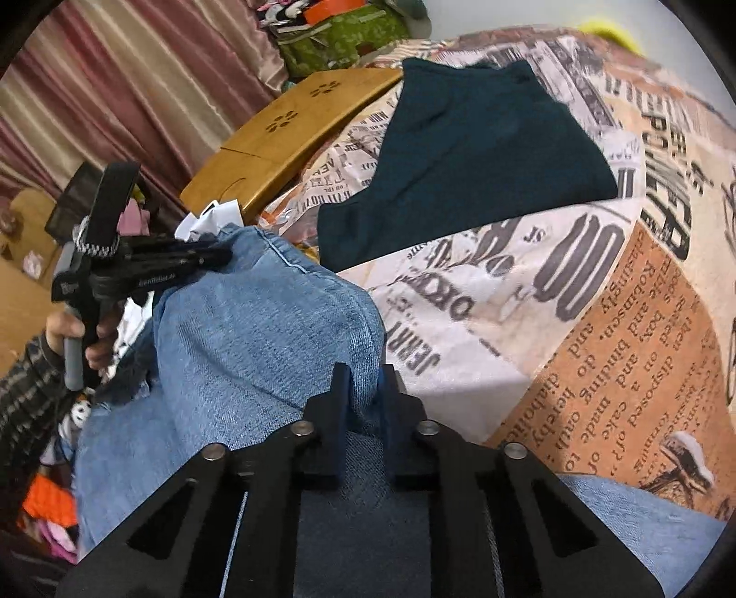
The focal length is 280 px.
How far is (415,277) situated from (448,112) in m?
0.238

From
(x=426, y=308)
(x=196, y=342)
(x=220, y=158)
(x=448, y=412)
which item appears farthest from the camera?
(x=220, y=158)

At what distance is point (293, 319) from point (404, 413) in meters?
0.080

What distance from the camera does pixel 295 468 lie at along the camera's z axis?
0.064 m

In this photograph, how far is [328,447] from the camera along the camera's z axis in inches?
2.90

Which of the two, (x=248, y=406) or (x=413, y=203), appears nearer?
(x=248, y=406)

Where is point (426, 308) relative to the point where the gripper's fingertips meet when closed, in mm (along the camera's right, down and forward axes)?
(30, -35, 4)

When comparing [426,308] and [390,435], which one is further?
[426,308]

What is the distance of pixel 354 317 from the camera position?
135mm

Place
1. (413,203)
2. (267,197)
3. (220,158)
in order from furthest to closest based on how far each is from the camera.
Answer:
(220,158) → (267,197) → (413,203)

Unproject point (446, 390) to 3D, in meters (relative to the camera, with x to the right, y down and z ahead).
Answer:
(0.038, 0.037, 0.117)

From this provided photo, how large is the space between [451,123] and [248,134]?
0.500 meters

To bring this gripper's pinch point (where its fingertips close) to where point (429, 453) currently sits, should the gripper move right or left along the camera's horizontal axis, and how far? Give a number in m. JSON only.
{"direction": "right", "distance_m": 0.018}

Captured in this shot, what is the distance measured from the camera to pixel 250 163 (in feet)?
1.495

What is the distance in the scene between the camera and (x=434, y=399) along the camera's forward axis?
0.382ft

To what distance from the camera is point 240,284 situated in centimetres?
18.0

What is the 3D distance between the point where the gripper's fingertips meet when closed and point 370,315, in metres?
0.032

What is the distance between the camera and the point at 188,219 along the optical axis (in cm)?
67.2

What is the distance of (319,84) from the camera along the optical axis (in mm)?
538

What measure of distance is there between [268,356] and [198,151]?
147.7cm

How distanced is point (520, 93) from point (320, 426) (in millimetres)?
360

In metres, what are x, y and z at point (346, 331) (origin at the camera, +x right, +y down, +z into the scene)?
(-0.007, 0.012, 0.133)

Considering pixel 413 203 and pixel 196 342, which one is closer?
pixel 196 342

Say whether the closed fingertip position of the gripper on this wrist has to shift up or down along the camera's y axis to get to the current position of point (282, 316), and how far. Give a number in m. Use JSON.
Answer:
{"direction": "up", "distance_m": 0.031}

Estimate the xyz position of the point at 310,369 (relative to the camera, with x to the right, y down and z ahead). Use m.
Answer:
(-0.024, 0.030, 0.131)

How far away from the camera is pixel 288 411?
0.394 feet

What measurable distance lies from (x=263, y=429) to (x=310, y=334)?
52 mm
